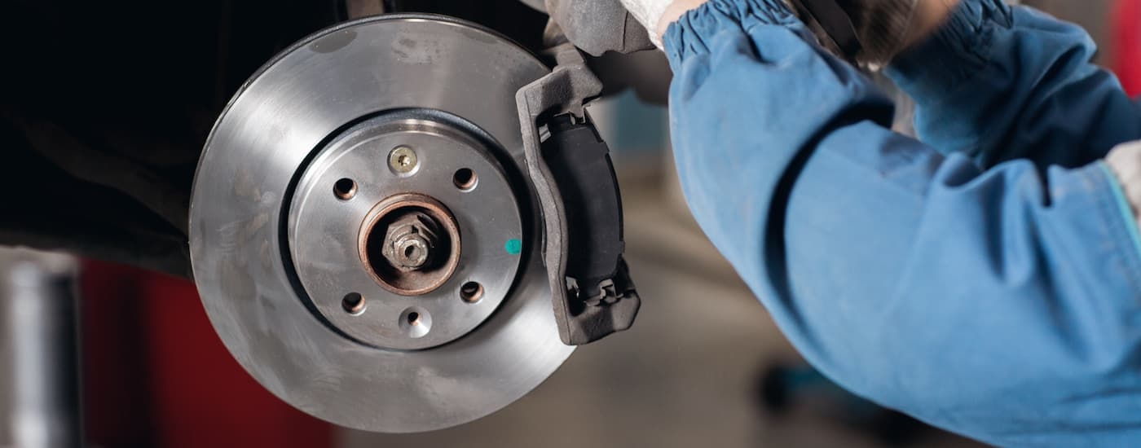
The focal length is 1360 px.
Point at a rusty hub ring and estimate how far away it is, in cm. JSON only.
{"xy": [380, 233], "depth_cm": 87.8}
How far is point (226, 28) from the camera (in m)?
1.05
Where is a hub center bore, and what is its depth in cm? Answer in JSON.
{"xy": [410, 244], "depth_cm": 86.0}
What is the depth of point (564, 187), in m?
0.86
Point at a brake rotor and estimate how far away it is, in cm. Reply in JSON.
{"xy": [379, 227], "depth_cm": 87.5}
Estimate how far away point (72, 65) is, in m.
1.04
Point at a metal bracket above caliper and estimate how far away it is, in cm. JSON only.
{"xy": [576, 203], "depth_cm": 86.6}
